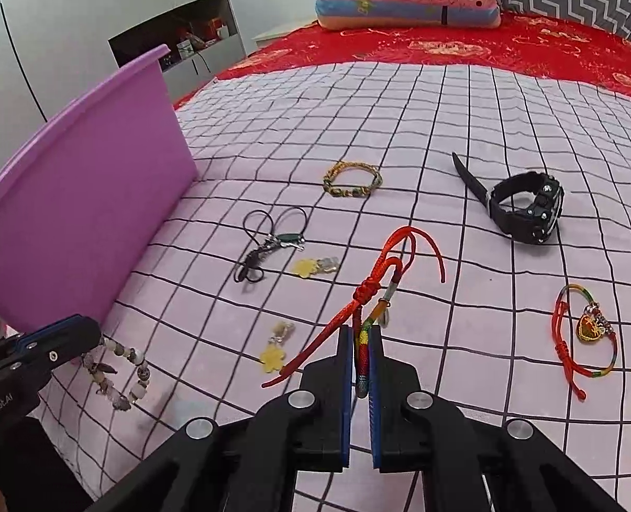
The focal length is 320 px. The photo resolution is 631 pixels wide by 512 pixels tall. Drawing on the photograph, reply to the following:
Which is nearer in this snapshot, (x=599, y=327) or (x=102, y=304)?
(x=599, y=327)

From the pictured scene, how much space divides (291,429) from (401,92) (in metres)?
0.520

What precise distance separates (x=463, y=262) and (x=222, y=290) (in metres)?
0.204

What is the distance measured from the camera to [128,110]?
0.272 m

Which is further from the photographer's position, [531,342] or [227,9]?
[227,9]

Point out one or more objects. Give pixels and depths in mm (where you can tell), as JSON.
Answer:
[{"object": "checked pink sheet", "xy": [461, 126], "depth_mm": 366}, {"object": "red cord bracelet", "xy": [393, 268]}, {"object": "black watch", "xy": [526, 205]}, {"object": "heart pendant", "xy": [586, 330], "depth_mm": 160}, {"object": "woven bracelet", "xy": [353, 179]}]

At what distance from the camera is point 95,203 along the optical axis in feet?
0.852

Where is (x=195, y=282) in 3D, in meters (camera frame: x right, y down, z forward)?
(-0.113, 0.024, 0.287)

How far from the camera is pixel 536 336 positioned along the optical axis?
17.8 centimetres

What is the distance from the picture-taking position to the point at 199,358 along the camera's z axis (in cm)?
23.8

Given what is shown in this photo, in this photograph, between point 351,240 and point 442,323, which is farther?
point 351,240

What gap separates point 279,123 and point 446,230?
12.56 inches

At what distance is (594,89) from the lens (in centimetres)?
39.6

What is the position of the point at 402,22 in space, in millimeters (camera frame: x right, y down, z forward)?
(261, -792, 843)

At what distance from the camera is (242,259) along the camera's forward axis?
294 millimetres

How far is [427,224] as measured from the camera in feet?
0.882

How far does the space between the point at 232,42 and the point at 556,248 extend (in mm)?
2496

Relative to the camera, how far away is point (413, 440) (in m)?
0.062
